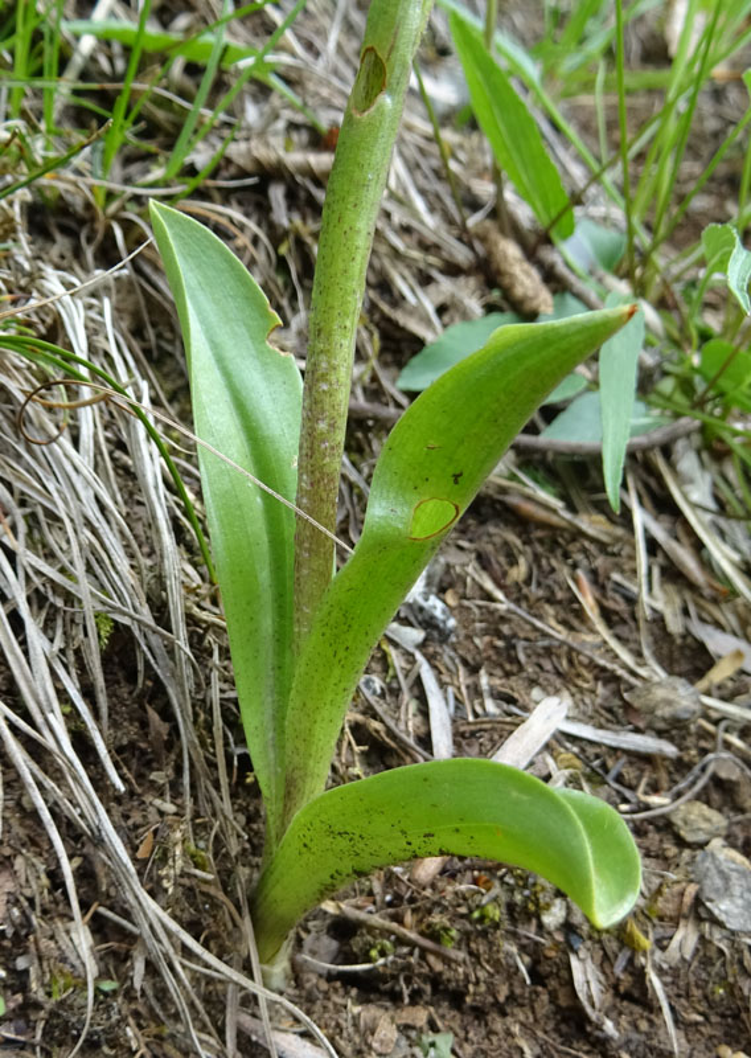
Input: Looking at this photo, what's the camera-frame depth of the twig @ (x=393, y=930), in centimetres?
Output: That's 19.6 centimetres.
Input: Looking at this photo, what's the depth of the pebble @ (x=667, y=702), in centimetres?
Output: That's 22.7 centimetres.
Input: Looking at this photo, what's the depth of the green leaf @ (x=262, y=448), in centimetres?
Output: That's 18.6 centimetres.
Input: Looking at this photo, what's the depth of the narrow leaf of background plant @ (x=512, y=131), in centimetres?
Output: That's 24.7 centimetres.
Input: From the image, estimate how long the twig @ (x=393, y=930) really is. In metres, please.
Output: About 0.022 metres.
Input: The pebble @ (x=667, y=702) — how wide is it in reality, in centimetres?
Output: Best guess: 1.3 centimetres.
